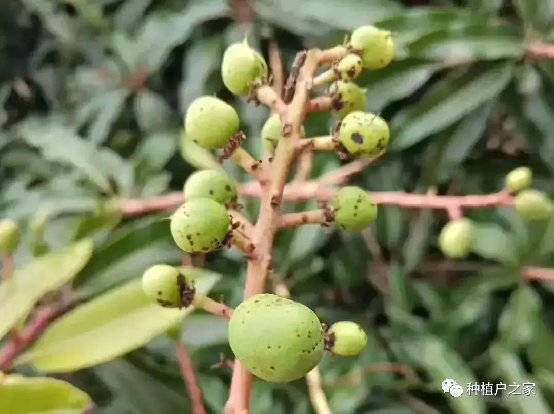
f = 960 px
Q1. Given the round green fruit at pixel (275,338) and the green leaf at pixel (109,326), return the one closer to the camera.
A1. The round green fruit.

